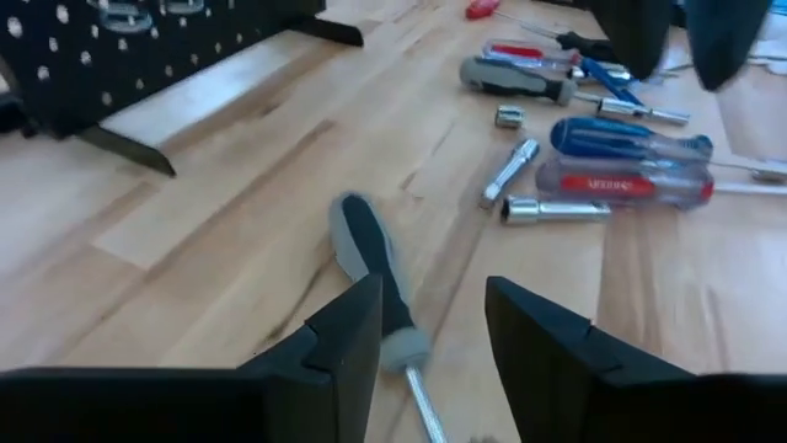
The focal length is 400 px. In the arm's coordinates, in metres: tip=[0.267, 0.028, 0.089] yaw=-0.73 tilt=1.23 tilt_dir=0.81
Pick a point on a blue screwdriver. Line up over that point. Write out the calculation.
Blue screwdriver: pixel (630, 139)
Where the gripper would land: (408, 424)
Error right in the image ≈ 0.158 m
Error up in the image ≈ 0.182 m
Image right, in the arm's axes = (cos(yaw), sin(yaw)) = (cos(-0.73), sin(-0.73)) = (0.745, -0.667)
Image up, in the arm's axes = (-sin(yaw), cos(yaw)) = (0.667, 0.745)
Move = error right × image right + error up × image up = 0.158 × (0.745, -0.667) + 0.182 × (0.667, 0.745) = (0.239, 0.030) m
Target = tip + move = (0.267, 0.028) + (0.239, 0.030) = (0.506, 0.058) m
Length of the move = √(0.239² + 0.030²) = 0.241 m
Lined up before the move (within 0.02 m)? 0.241 ≥ 0.02, so no
